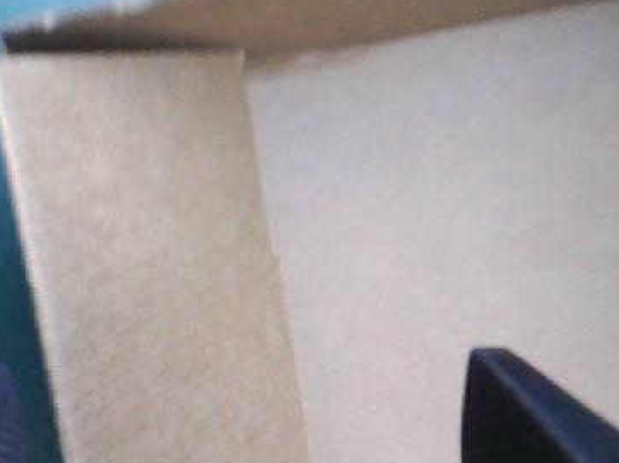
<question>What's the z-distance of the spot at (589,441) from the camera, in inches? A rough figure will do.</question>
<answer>Roughly 4 inches.</answer>
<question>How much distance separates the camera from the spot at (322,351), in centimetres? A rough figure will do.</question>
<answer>Roughly 30 centimetres.</answer>
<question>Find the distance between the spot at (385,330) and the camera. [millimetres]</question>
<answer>Roughly 306 millimetres.</answer>
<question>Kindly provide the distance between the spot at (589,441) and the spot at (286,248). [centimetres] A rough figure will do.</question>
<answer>Roughly 20 centimetres.</answer>
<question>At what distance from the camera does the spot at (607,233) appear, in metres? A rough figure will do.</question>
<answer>Roughly 0.33 metres.</answer>
